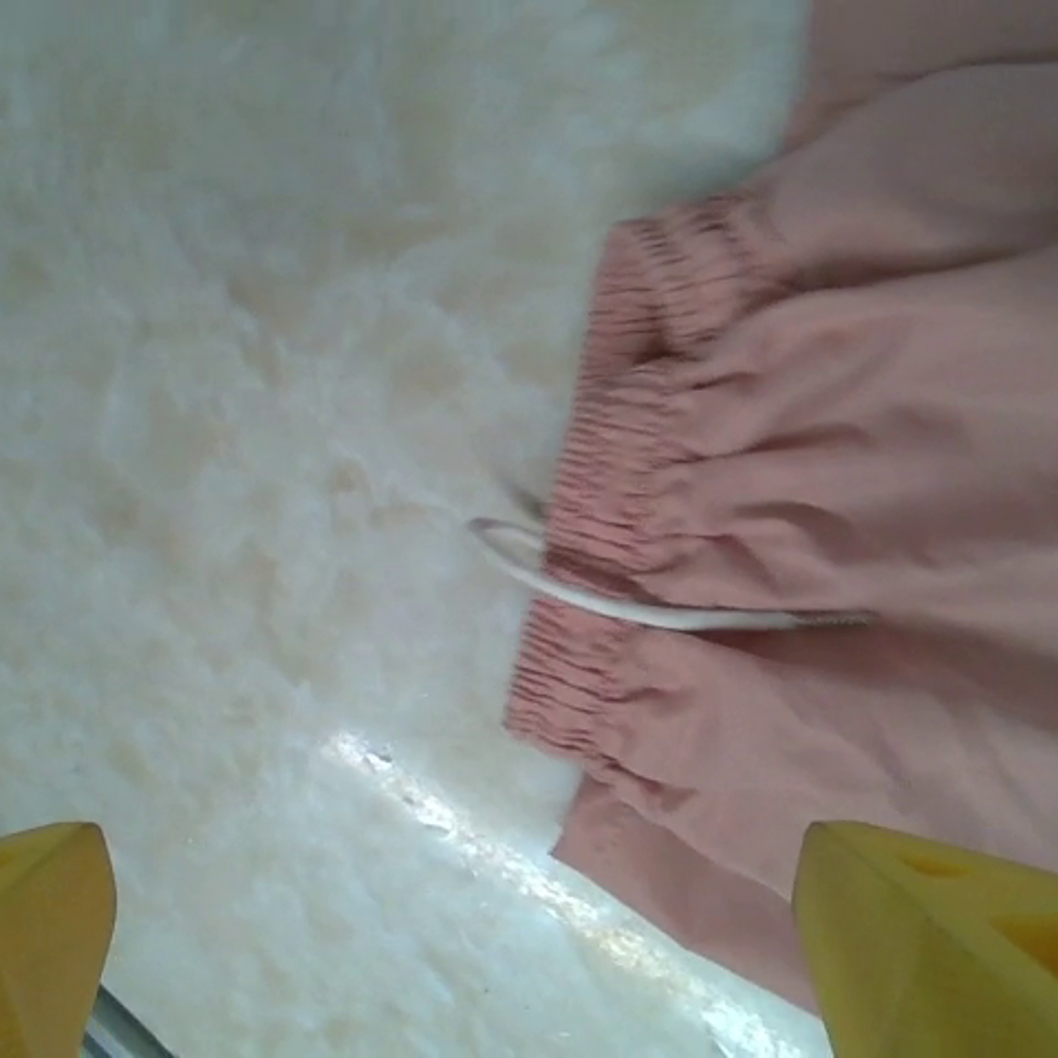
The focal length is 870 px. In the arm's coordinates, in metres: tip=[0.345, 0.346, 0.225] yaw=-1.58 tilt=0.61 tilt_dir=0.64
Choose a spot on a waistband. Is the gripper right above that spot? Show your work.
Waistband: pixel (627, 441)
Going straight down, the gripper lands at: (676, 680)
Offset right in the picture ≈ -0.013 m
Offset up in the picture ≈ 0.066 m
Picture right, in the arm's axes = (cos(yaw), sin(yaw)) = (cos(-1.58), sin(-1.58)) = (-0.009, -1.000)
Picture up, in the arm's axes = (-sin(yaw), cos(yaw)) = (1.000, -0.009)
Move = offset right × picture right + offset up × picture up = -0.013 × (-0.009, -1.000) + 0.066 × (1.000, -0.009) = (0.066, 0.012) m
Target = tip + move = (0.345, 0.346) + (0.066, 0.012) = (0.411, 0.358) m
Length of the move = √(0.066² + 0.012²) = 0.067 m
Lined up (within 0.02 m)? 0.067 ≥ 0.02, so no
